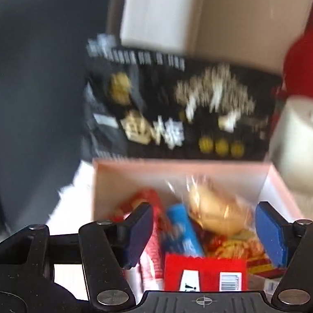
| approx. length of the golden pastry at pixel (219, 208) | 70 mm |
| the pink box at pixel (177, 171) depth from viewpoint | 317 mm |
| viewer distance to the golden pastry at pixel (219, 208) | 263 mm |
